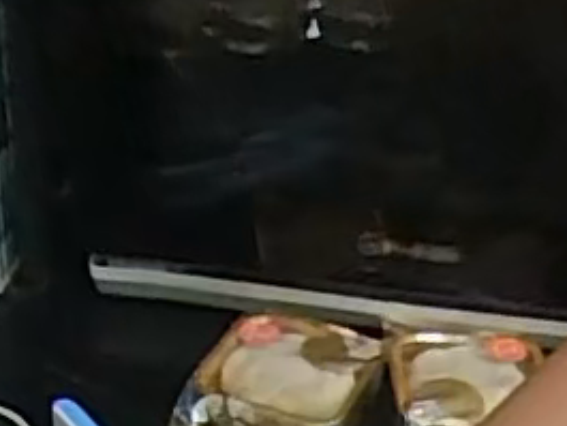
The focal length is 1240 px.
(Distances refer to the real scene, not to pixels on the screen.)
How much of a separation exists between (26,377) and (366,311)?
0.213 metres

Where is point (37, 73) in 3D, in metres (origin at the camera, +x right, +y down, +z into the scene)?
(-0.170, -0.096, 0.862)

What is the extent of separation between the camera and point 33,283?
799mm

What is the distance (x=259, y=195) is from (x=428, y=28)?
0.204m

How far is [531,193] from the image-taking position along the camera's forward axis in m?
1.071

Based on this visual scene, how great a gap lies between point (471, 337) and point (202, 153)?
1.052 feet

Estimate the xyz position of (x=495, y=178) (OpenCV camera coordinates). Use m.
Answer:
(0.180, -0.029, 1.058)

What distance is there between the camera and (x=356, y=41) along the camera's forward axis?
1.151m

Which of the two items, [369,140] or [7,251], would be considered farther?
[369,140]

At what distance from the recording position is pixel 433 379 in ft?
2.298

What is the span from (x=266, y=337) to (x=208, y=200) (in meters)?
0.296

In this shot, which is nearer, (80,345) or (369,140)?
(80,345)

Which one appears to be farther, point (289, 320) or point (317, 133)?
point (317, 133)

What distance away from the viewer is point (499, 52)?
101.4 cm

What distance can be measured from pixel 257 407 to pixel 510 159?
1.481ft

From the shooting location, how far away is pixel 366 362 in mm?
708

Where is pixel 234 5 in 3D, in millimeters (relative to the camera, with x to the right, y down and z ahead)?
(-47, -199, 1207)

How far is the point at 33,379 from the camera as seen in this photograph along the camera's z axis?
74.2cm

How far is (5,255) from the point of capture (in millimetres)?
796

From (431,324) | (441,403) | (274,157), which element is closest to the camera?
(441,403)

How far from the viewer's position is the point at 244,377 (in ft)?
2.263

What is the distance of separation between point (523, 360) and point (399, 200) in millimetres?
335

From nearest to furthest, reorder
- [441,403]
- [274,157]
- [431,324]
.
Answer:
1. [441,403]
2. [431,324]
3. [274,157]
